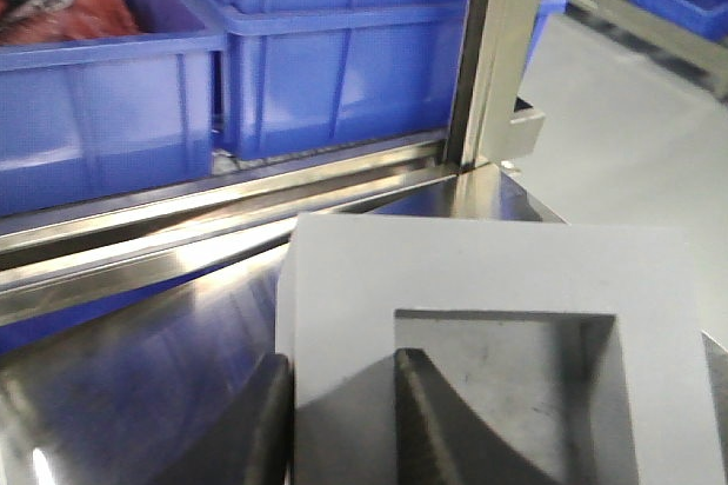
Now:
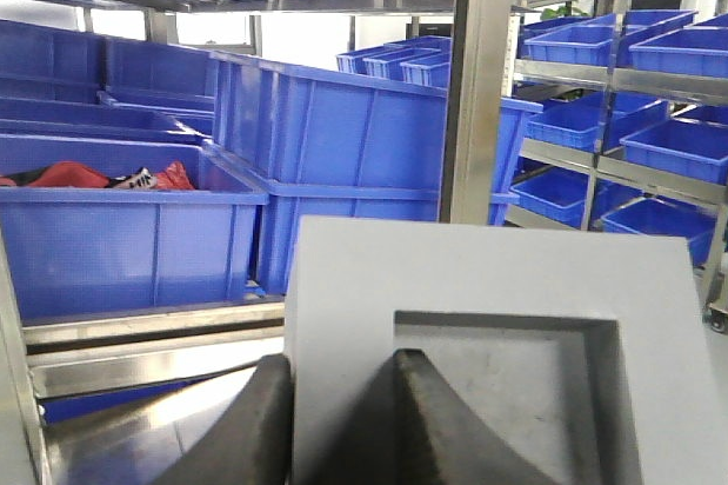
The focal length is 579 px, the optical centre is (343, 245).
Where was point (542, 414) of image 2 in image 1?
moved
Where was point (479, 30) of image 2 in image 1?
out of view
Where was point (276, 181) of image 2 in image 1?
[237, 11]
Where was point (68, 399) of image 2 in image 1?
[9, 327]
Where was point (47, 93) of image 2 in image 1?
out of view
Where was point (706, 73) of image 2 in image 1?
out of view
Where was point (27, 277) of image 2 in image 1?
out of view
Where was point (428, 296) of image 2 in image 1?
moved
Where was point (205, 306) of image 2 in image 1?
[161, 192]
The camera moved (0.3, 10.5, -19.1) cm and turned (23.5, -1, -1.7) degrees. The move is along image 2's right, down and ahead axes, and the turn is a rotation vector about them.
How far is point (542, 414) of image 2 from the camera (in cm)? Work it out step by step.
Match in image 1: it moved, so can't triangulate
Depth by eye: about 13.8 cm
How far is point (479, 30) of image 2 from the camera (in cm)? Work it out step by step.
Match in image 1: out of view, so can't triangulate
Depth by eye: about 75.7 cm
